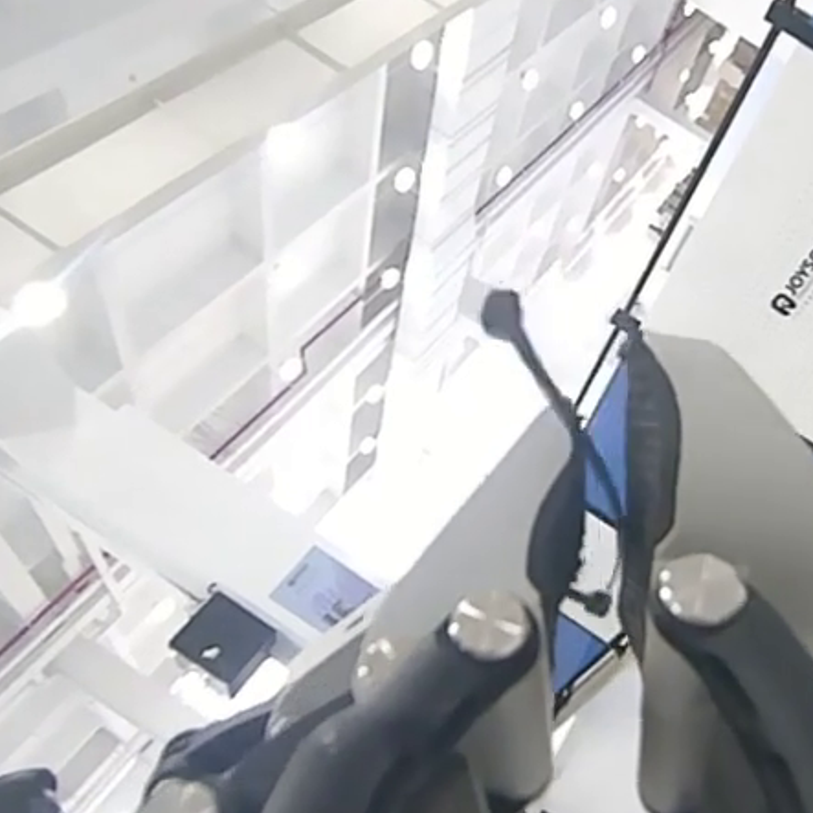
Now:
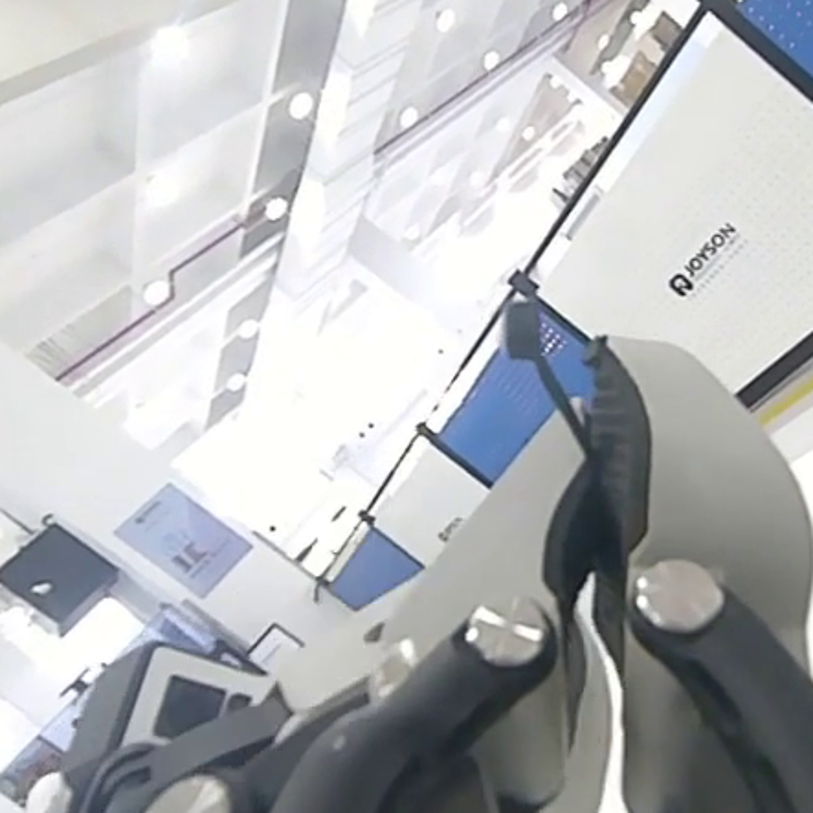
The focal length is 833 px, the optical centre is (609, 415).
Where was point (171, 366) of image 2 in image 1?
[309, 436]
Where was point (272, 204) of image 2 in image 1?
[387, 274]
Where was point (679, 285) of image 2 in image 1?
[782, 304]
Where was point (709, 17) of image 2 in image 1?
[782, 35]
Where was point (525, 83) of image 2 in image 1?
[612, 127]
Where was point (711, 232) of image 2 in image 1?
[808, 247]
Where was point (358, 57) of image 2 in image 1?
[452, 127]
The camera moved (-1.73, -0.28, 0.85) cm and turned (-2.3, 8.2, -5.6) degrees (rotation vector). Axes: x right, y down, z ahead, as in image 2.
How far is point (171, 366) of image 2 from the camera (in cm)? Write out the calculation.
Match in image 1: (309, 436)
Lens distortion: too large to triangulate
Estimated depth ≈ 836.2 cm
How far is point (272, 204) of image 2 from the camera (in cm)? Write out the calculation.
Match in image 1: (387, 274)
Lens distortion: small
With the camera's turn undone = (387, 274) rotated by (2.3, -8.2, 5.6) degrees = (269, 203)
Disparity in x = 269 - 272 = -3 px, too small to triangulate
Estimated depth ≈ 845.2 cm
